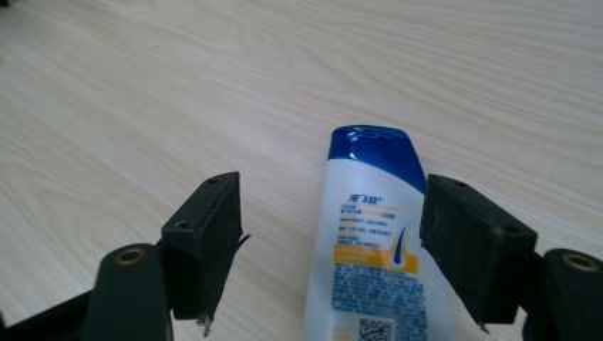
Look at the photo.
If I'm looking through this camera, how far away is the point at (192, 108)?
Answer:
8.6 inches
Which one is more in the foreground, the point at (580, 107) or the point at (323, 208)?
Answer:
The point at (323, 208)
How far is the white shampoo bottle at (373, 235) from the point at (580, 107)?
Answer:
6.6 inches
